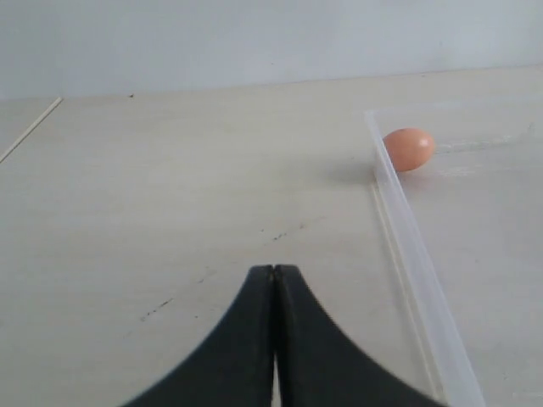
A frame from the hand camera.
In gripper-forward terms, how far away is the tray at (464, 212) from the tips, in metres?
Approx. 0.207 m.
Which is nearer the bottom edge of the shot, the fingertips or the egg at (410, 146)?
The fingertips are closer to the bottom edge than the egg at (410, 146).
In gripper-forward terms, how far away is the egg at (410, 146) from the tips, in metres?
Approx. 0.250 m.
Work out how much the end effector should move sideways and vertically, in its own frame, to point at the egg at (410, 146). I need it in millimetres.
The alignment correction needed for the egg at (410, 146) in the end effector's frame is 119 mm to the right and 24 mm down.
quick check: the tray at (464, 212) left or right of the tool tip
From what I can see, right.
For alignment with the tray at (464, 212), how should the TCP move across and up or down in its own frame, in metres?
Go 0.154 m to the right and 0.067 m down.
